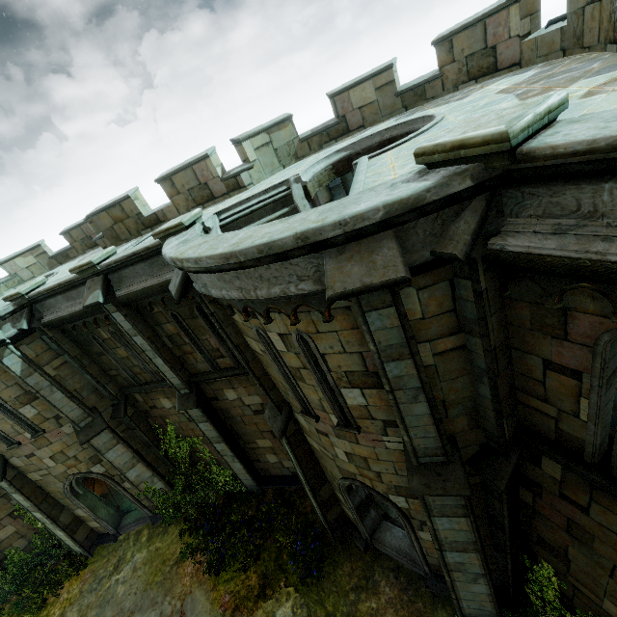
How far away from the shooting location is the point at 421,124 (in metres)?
7.50

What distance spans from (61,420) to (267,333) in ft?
35.3

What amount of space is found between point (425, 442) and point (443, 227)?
374cm

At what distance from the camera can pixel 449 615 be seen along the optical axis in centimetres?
791

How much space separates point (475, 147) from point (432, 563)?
10.0m

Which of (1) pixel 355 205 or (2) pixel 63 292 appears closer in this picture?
(1) pixel 355 205

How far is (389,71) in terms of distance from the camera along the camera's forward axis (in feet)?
32.1

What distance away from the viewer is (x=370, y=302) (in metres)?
3.79

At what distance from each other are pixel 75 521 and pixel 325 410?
14361 millimetres

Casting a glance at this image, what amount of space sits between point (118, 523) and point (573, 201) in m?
18.9

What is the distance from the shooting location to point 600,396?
3.67 meters

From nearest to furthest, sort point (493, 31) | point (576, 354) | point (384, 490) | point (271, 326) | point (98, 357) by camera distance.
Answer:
point (576, 354)
point (271, 326)
point (384, 490)
point (493, 31)
point (98, 357)

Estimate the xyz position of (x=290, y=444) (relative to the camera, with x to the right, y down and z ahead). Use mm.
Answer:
(-469, 3589, 8117)

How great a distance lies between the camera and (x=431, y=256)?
11.1 ft

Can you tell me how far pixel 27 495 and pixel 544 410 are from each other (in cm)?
1724

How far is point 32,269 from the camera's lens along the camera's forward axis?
1678cm

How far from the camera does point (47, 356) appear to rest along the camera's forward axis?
1057 centimetres

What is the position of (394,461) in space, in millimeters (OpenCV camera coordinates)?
(1762, 3121, 6301)

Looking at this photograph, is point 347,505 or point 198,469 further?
point 198,469

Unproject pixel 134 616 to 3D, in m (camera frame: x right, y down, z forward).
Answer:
(-6.07, 10.74, 10.76)

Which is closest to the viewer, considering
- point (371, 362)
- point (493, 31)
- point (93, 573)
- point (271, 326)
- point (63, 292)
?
point (371, 362)

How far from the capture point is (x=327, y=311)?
14.2ft

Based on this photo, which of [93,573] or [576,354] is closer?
[576,354]
